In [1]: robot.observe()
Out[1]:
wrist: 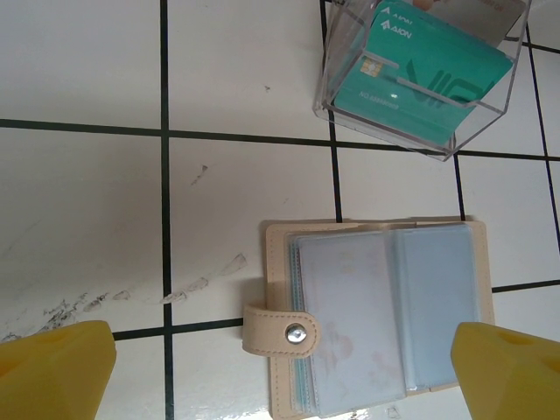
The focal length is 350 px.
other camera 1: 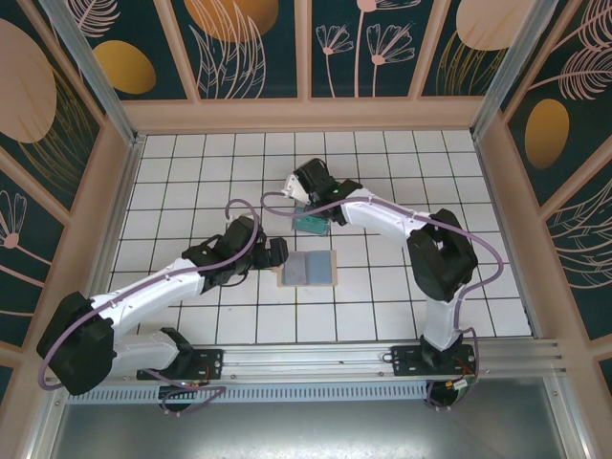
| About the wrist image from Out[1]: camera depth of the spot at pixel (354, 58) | 18.2 centimeters |
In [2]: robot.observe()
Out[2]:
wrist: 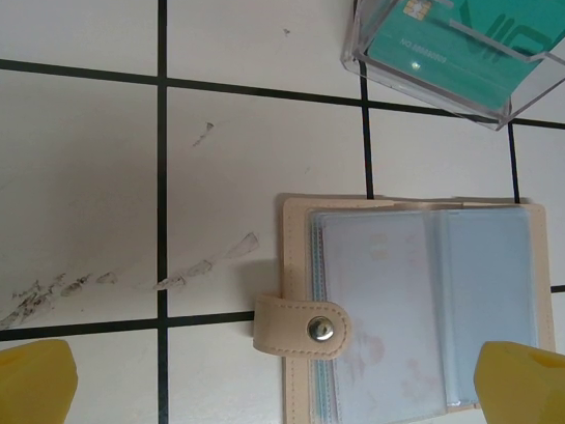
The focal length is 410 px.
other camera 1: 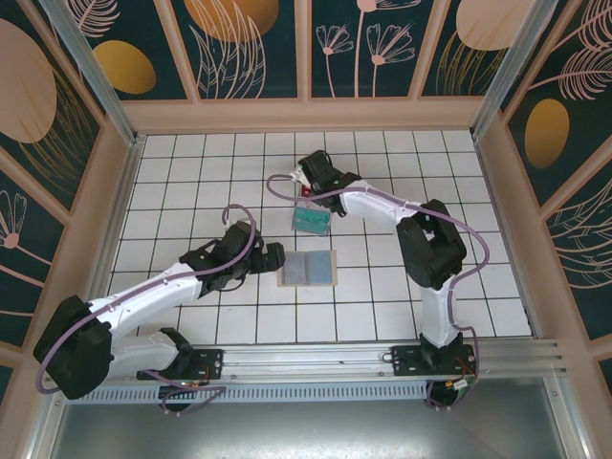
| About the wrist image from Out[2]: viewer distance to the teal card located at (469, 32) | 18.4 centimeters |
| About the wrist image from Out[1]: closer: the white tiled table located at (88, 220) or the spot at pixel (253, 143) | The white tiled table located at (88, 220) |
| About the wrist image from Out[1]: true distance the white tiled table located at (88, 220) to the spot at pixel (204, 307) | 7.0 centimeters |
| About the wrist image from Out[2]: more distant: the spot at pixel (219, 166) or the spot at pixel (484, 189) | The spot at pixel (484, 189) |
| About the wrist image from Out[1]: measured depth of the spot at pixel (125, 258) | 16.5 centimeters |
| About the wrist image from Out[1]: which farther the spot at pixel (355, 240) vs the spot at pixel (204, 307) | The spot at pixel (355, 240) |
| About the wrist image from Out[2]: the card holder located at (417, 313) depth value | 19.6 centimeters |
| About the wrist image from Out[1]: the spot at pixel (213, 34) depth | 19.6 centimeters |
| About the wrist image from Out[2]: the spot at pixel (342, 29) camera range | 20.6 centimeters |
